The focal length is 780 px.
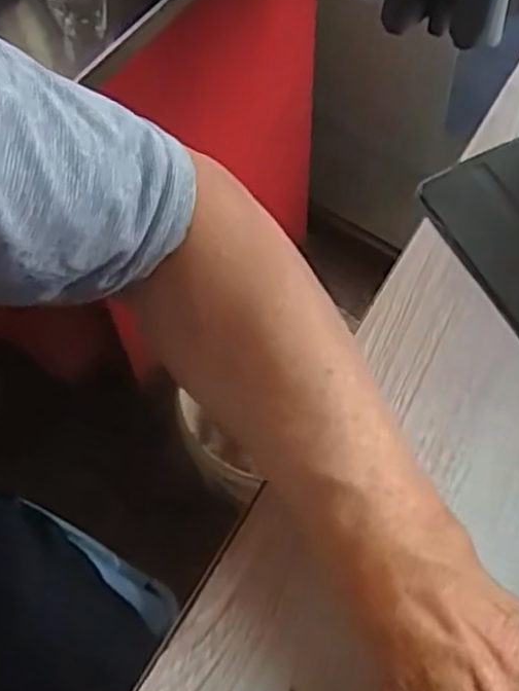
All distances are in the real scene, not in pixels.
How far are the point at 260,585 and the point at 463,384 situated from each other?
147 millimetres

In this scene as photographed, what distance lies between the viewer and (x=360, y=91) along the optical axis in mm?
1280

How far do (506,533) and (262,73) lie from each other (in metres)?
0.77

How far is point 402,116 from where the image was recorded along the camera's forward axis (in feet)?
4.17

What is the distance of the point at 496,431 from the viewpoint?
0.39 metres

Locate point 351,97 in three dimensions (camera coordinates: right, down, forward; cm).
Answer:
(15.9, -42.2, 130.7)

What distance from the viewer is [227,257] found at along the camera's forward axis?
35.4 cm

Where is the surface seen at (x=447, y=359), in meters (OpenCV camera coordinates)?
(0.102, 0.007, 0.413)

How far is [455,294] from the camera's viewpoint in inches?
17.07

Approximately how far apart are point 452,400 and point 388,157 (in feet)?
3.38

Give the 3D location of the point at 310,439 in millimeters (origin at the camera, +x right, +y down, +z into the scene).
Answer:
(23, 40, 335)

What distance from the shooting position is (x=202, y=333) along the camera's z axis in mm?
364

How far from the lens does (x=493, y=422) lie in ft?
1.29

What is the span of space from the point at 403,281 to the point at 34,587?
0.31 meters

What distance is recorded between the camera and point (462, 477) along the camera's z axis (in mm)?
381

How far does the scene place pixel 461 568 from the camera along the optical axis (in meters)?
0.32
